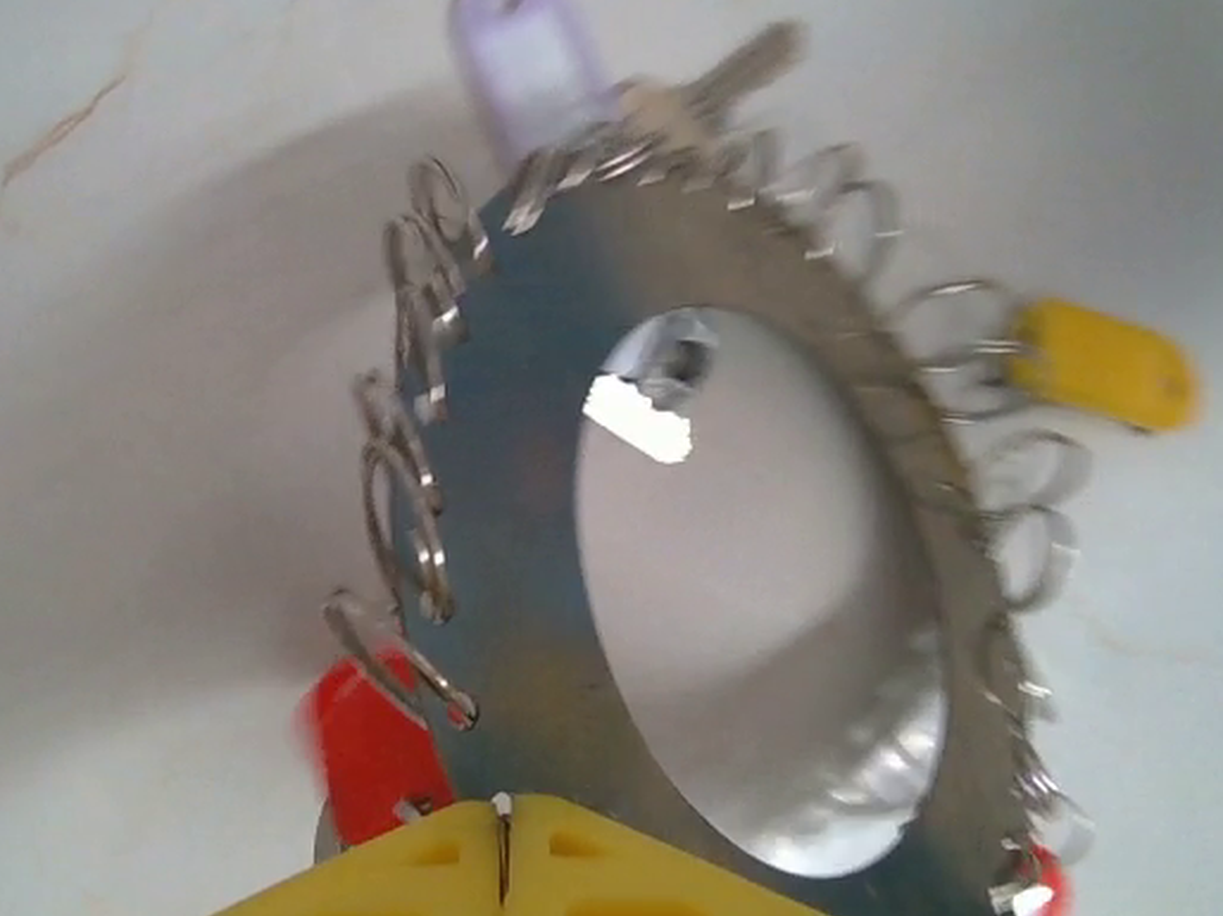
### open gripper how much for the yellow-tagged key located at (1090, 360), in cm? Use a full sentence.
The yellow-tagged key located at (1090, 360) is approximately 1.9 cm in width.

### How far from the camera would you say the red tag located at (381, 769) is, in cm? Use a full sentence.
From where the picture was taken, the red tag located at (381, 769) is about 14.3 cm away.

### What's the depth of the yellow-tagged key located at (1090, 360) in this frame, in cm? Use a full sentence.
The range from the camera to the yellow-tagged key located at (1090, 360) is 18.9 cm.

